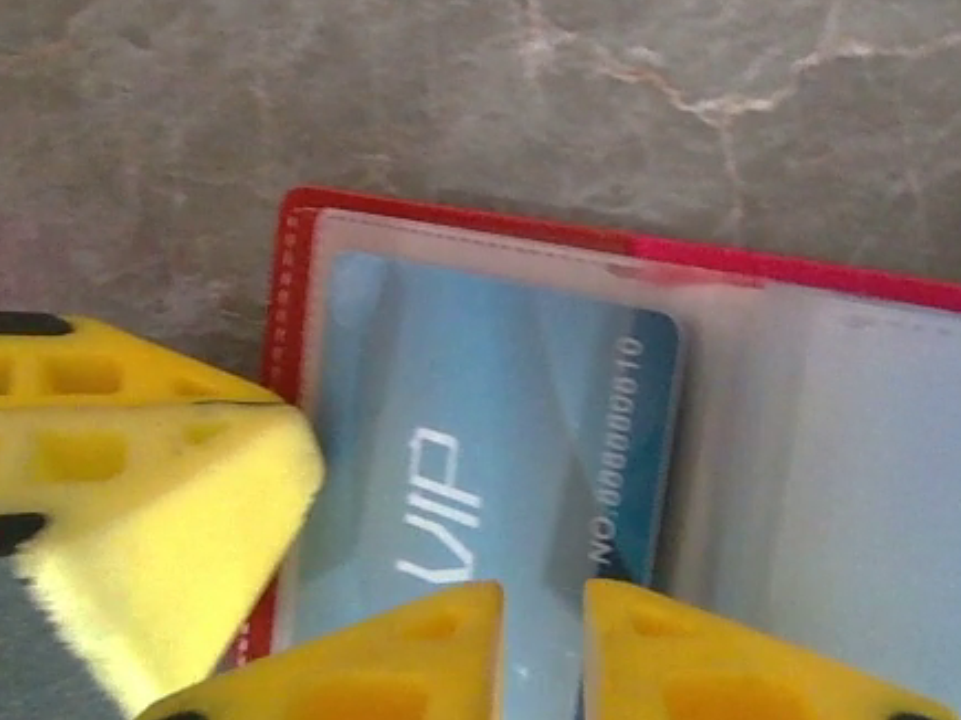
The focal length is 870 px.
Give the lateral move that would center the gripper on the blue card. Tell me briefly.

Looks like 0.7cm left.

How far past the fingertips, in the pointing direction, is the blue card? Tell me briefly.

2.4cm.

